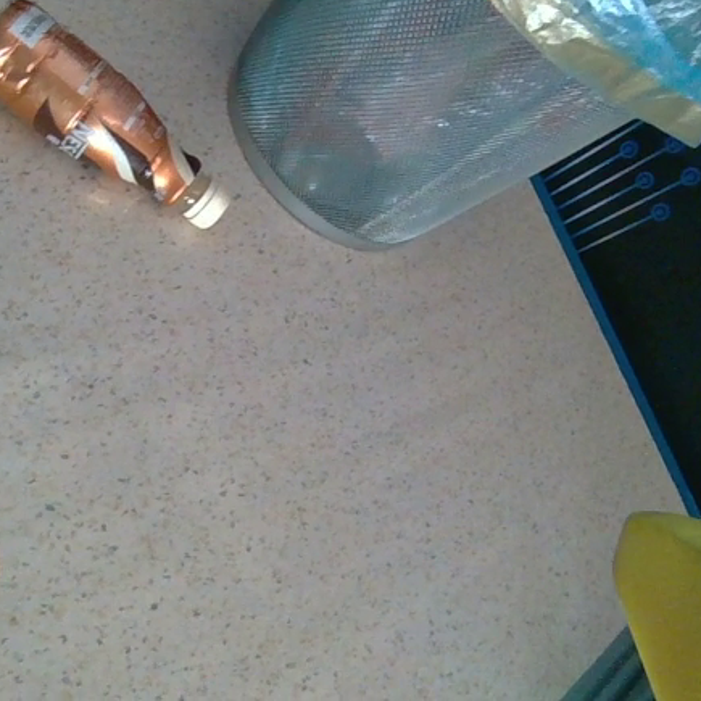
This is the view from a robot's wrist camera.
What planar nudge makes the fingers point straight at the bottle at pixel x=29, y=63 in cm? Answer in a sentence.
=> Shift it 14.9 cm to the left and 4.0 cm up.
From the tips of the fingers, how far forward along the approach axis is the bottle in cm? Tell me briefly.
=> 29.2 cm from the fingertips.
